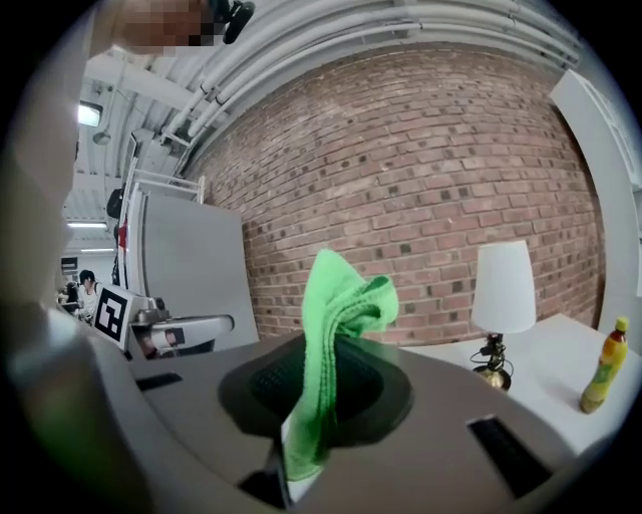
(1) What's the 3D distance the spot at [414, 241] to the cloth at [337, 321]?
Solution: ~56.4cm
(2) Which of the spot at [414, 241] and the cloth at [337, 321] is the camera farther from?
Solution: The spot at [414, 241]
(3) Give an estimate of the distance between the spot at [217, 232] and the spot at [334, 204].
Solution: ~58.8cm
